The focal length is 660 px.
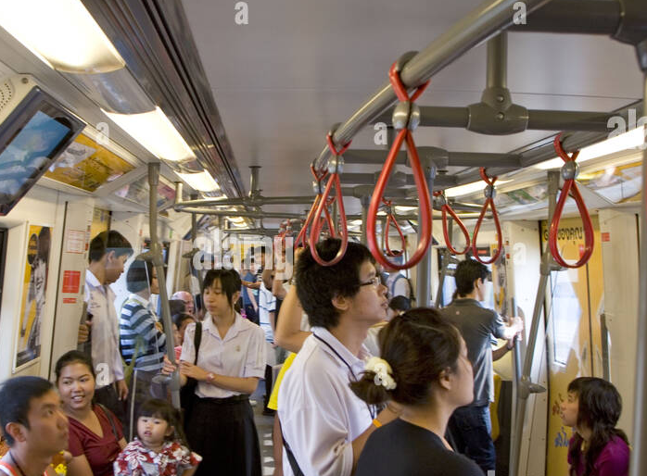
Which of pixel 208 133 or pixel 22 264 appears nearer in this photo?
pixel 208 133

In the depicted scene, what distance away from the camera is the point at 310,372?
94.5 inches

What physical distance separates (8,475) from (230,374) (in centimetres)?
205

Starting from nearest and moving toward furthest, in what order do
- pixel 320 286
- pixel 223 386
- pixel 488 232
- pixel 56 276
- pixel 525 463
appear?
pixel 320 286 → pixel 223 386 → pixel 56 276 → pixel 525 463 → pixel 488 232

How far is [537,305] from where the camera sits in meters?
3.81

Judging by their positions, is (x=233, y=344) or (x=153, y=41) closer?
(x=153, y=41)

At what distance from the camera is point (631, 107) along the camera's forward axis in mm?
2278

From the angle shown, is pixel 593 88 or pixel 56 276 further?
pixel 56 276

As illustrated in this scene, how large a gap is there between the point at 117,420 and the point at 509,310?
15.7 ft

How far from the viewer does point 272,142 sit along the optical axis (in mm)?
4525

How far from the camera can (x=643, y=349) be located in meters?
0.94

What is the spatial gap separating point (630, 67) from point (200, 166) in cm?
301

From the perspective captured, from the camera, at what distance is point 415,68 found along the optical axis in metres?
1.30

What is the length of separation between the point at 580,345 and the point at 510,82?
4.25m

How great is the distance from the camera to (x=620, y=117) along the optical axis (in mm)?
1760

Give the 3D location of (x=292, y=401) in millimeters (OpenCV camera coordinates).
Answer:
(-115, 600, 2391)

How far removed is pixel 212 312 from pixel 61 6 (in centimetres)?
303

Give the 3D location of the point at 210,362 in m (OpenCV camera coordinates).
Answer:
(-0.78, 0.87, 4.50)

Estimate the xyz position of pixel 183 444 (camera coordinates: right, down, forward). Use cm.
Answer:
(-86, 128, 396)

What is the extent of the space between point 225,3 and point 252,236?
12.5 meters

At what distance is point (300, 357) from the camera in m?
2.53

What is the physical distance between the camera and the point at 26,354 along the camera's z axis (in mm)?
4645

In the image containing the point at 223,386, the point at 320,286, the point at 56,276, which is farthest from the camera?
the point at 56,276
